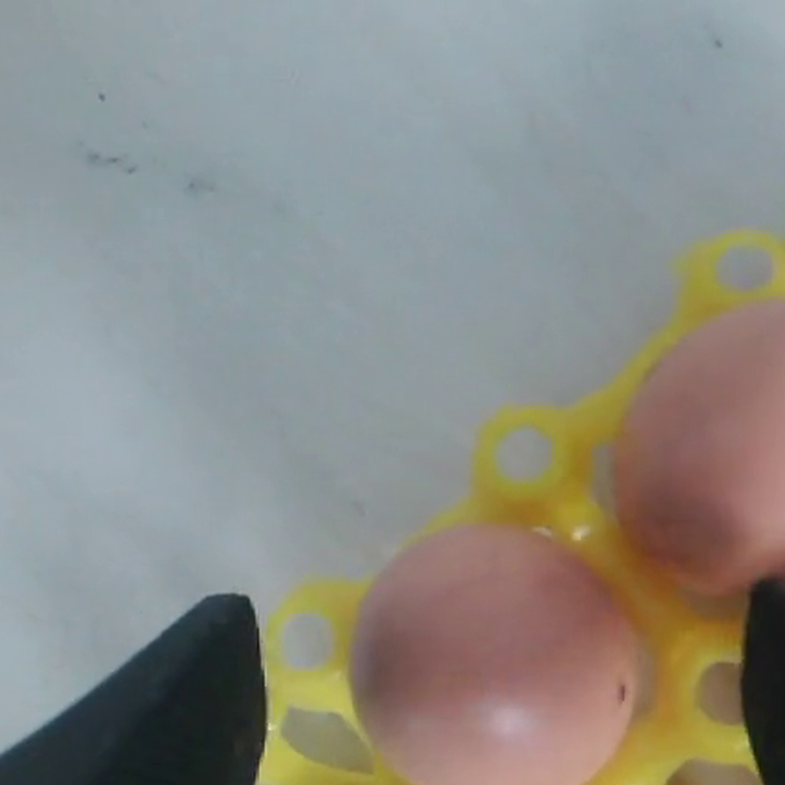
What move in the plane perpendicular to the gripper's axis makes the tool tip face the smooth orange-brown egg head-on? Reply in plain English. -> 0.1 centimeters left and 0.3 centimeters down to line up with the smooth orange-brown egg.
